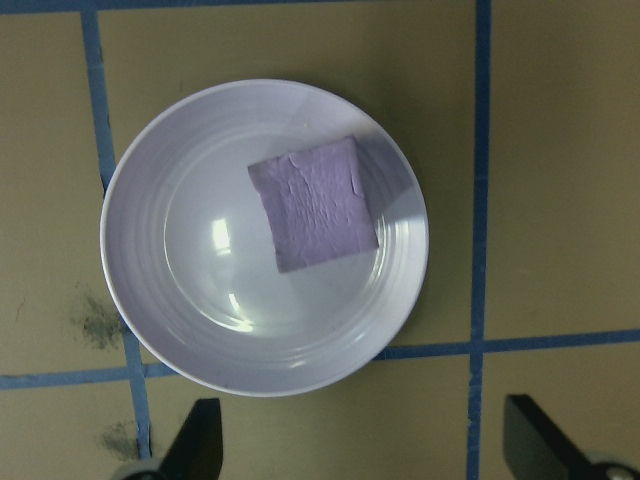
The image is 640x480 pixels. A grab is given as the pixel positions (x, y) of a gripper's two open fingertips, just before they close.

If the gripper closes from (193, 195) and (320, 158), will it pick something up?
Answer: No

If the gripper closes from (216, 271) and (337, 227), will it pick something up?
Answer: No

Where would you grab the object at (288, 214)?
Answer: [[251, 219], [376, 183]]

